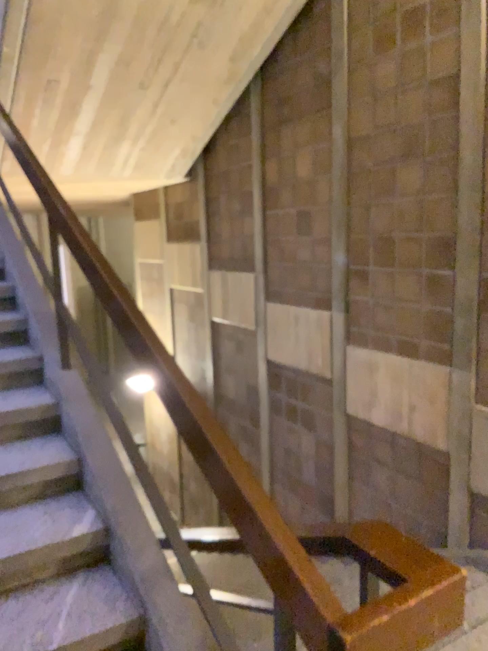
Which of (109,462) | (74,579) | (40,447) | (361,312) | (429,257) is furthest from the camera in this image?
(361,312)

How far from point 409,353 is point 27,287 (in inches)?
103

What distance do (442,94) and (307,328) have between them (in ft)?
7.30

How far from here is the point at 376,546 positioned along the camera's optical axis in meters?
1.17

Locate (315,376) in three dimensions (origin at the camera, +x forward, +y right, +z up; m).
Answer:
(5.00, 0.66, -0.53)

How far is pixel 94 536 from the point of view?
1.99 meters

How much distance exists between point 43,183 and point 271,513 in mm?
1962

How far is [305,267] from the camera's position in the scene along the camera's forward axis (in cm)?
494

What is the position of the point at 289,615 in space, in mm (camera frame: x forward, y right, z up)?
(1056, 90, -570)

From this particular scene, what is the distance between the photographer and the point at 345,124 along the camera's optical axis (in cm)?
431

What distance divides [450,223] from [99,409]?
2555 mm

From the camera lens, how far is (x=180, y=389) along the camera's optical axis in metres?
1.46

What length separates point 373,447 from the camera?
445 centimetres

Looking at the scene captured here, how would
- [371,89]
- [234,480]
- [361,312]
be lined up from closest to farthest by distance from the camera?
1. [234,480]
2. [371,89]
3. [361,312]

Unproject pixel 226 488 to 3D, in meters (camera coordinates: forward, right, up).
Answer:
(1.25, -0.04, -0.38)

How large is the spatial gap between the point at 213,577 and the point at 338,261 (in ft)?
8.81

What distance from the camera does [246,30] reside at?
4.55m

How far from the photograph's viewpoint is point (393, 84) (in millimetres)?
3863

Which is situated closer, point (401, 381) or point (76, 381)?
point (76, 381)

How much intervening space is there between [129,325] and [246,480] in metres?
0.68

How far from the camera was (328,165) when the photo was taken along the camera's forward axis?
4512mm

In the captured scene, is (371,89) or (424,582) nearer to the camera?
(424,582)

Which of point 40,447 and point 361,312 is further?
point 361,312
